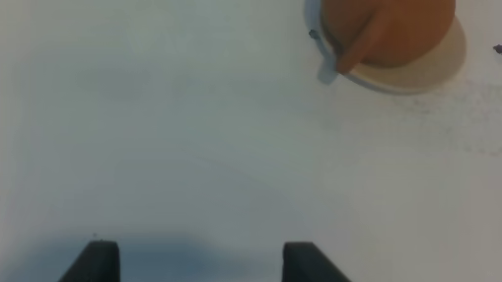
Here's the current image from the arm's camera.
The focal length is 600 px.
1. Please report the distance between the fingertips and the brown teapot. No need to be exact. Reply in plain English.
Measured from the fingertips, the brown teapot is 11 inches away.
